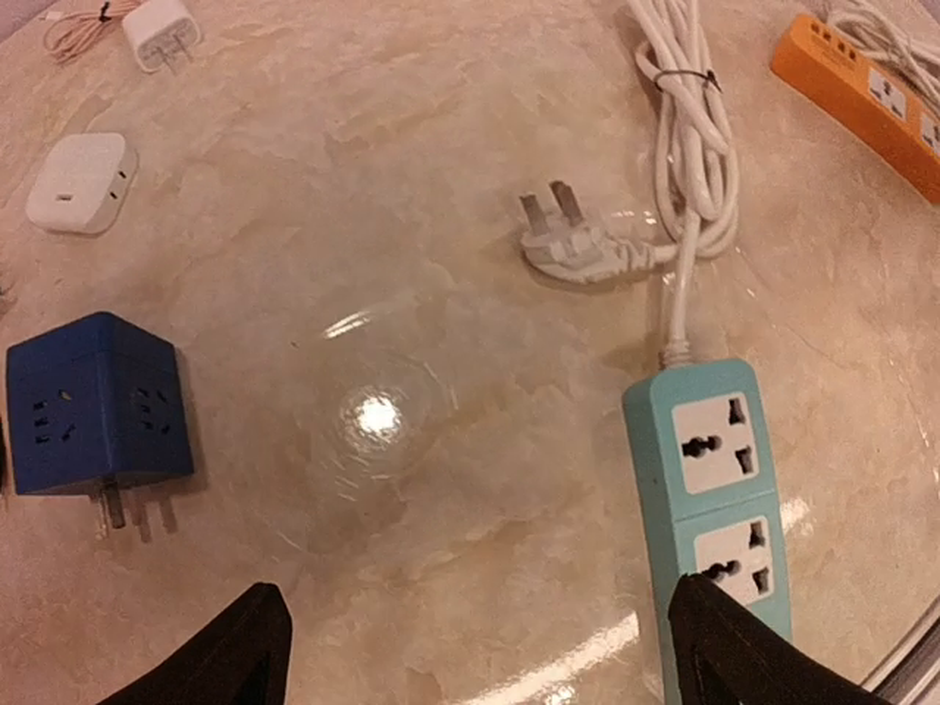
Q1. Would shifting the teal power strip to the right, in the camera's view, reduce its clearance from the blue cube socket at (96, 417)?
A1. No

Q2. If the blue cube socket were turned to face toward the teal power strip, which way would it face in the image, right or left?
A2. Right

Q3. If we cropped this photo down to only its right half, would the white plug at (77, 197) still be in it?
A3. No

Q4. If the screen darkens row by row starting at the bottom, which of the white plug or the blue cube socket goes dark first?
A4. The blue cube socket

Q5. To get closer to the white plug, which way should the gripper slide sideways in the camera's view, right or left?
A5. Left

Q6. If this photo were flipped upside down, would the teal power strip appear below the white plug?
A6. No

